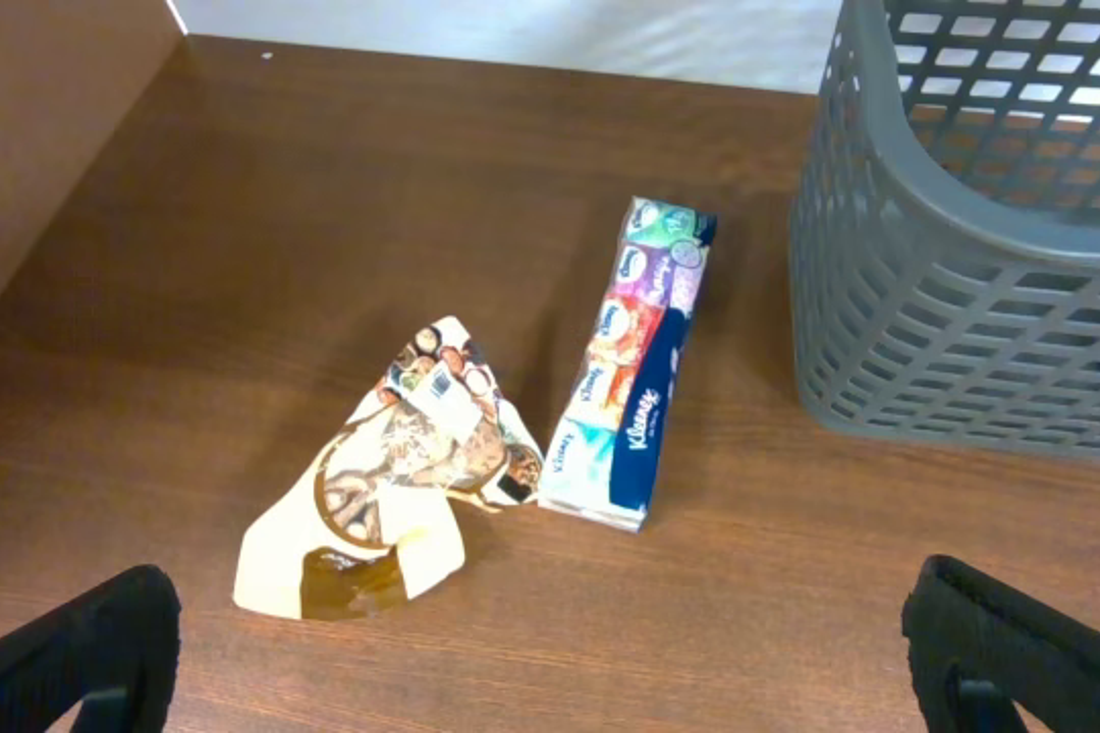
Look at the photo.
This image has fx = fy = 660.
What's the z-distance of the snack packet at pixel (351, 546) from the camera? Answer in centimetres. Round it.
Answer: 42 cm
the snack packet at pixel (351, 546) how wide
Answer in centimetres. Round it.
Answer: 12 cm
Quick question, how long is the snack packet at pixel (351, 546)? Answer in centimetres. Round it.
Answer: 19 cm
